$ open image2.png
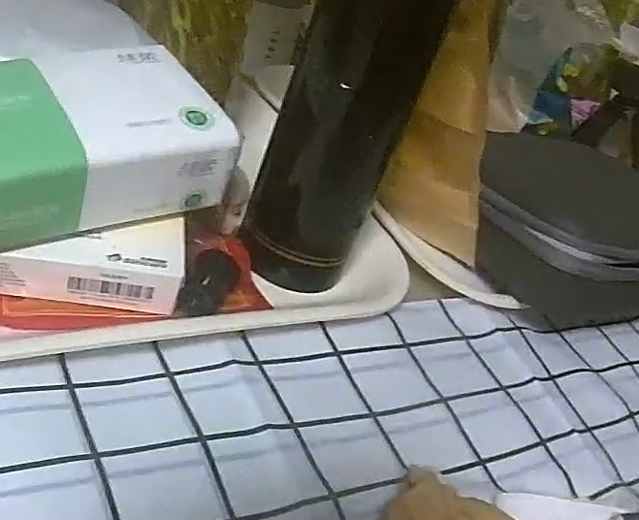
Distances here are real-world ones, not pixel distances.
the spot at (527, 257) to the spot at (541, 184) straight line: 5.9 centimeters
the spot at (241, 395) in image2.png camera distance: 32.2 centimeters
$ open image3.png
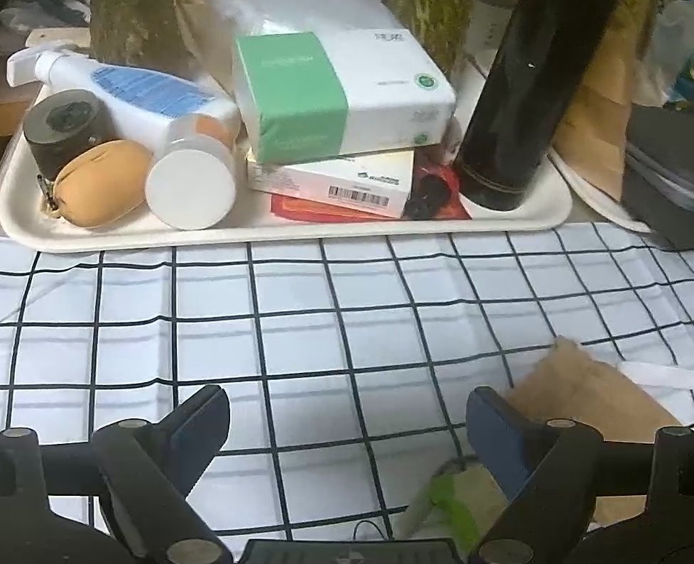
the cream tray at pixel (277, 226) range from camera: 32.3 centimeters
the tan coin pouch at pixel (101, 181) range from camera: 28.7 centimeters
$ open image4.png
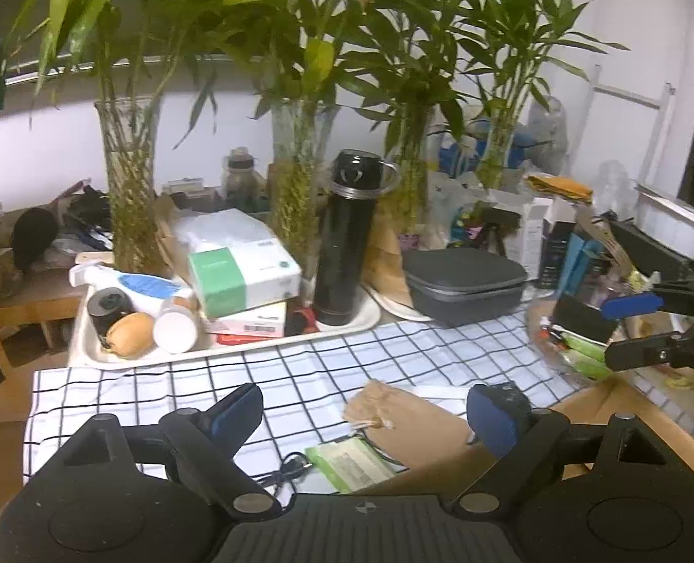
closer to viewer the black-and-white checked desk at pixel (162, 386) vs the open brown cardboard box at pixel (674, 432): The open brown cardboard box
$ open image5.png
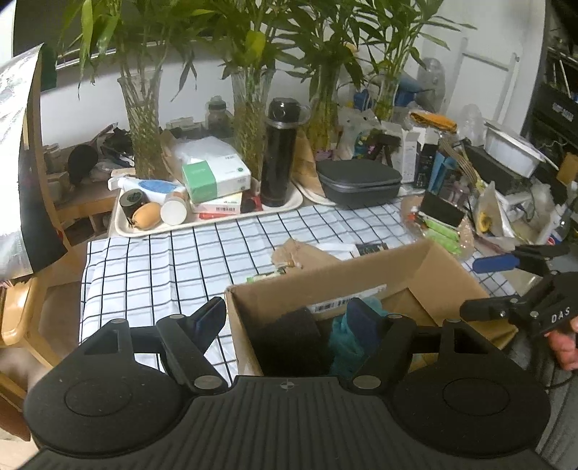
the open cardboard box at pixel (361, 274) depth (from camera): 27.9 centimeters
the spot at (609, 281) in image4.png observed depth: 59.9 centimeters
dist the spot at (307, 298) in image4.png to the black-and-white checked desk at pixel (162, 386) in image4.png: 24.4 centimeters
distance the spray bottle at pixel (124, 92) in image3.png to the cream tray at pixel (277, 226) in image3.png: 15.6 centimeters
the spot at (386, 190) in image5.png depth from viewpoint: 61.5 centimeters
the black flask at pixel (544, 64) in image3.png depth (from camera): 30.5 centimeters
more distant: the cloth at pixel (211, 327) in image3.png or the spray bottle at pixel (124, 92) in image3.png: The spray bottle
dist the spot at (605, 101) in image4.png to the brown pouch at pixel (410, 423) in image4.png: 133.7 centimeters
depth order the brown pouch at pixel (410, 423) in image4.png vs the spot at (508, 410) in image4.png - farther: The brown pouch at pixel (410, 423) in image4.png
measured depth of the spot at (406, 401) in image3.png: 27.4 centimeters
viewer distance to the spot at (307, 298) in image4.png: 55.3 centimeters
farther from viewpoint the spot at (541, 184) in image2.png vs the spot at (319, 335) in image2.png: The spot at (541, 184) in image2.png
